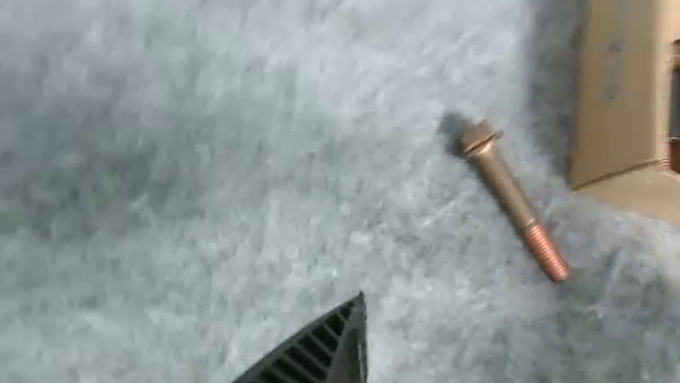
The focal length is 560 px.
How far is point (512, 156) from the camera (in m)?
0.244
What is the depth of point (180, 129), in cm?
19.8
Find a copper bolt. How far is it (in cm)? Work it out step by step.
Position in the image: (479, 138)
Endpoints: (473, 125), (547, 274)
Apparent size = sqrt((547 - 473)**2 + (274 - 125)**2) = 166 px
True size ~ 6.9 cm
Depth = focal length * true size / apparent size = 560 * 6.9 / 166 = 23.3 cm
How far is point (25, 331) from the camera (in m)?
0.169
